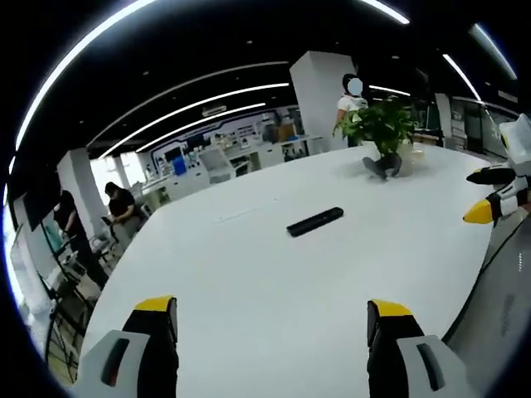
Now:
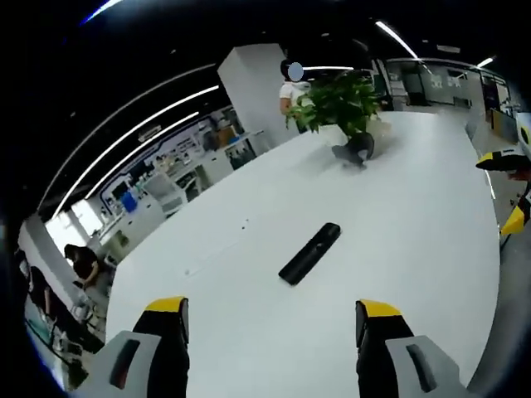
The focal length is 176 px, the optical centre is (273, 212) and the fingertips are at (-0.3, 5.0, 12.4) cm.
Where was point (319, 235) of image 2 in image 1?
[326, 213]
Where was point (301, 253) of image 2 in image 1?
[308, 220]
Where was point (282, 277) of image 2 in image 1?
[288, 230]
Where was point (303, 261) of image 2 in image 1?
[306, 224]
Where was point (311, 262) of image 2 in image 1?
[312, 226]
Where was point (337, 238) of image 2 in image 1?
[338, 218]
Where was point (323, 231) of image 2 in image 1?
[330, 211]
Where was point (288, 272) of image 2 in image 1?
[293, 228]
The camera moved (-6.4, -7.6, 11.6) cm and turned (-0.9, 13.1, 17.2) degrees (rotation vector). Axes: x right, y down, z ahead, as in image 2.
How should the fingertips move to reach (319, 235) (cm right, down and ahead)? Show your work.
Match in image 1: (326, 213)
Lens distortion: small
With the camera's turn undone = (326, 213) rotated by (0.9, -13.1, -17.2) degrees = (282, 201)
Parallax in x = 282 − 319 = -37 px
Pixels from centre = 282 − 273 = 9 px
Depth = (focal length × move right − pixels from centre × move ahead) / parallax = (176 × (-6.4) − 9 × 11.6) / (-37) = (-1126.4 − 104.4) / (-37) = -1230.8 / (-37) = 33.3 cm
Right of the camera ≈ 8.9 cm
Down from the camera ≈ 4.6 cm
From the fingertips = (right, down, depth) − fingertips = (8.9, 4.6, 33.3) − (-0.3, 5.0, 12.4) = (9.2, -0.4, 20.9) cm
Would closing now pinch that exact spot? no
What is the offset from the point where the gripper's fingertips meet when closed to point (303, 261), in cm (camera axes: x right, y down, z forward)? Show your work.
Match in image 1: (306, 224)
Lens distortion: small
With the camera's turn undone = (306, 224) rotated by (0.9, -13.1, -17.2) degrees = (268, 217)
Parallax in y = 217 − 261 = -44 px
Pixels from centre = 217 − 212 = 5 px
Depth = (focal length × move down − pixels from centre × move ahead) / parallax = (176 × (-7.6) − 5 × 11.6) / (-44) = (-1337.6 − 58) / (-44) = -1395.6 / (-44) = 31.7 cm
Right of the camera ≈ 5.5 cm
Down from the camera ≈ 9.3 cm
From the fingertips = (right, down, depth) − fingertips = (5.5, 9.3, 31.7) − (-0.3, 5.0, 12.4) = (5.8, 4.3, 19.3) cm
Would closing now pinch that exact spot? no
